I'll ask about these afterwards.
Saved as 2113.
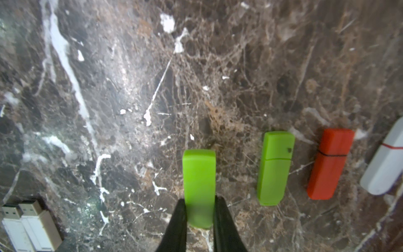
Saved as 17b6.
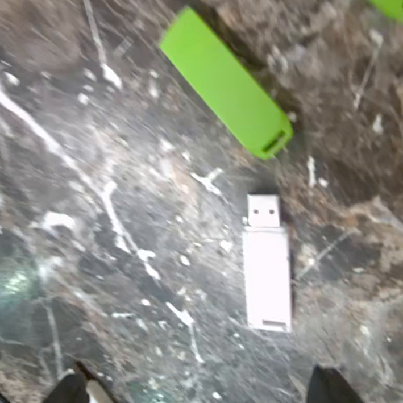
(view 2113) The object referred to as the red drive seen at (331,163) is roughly 5.5 centimeters long.
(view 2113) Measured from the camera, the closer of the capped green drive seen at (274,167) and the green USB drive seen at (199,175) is the green USB drive.
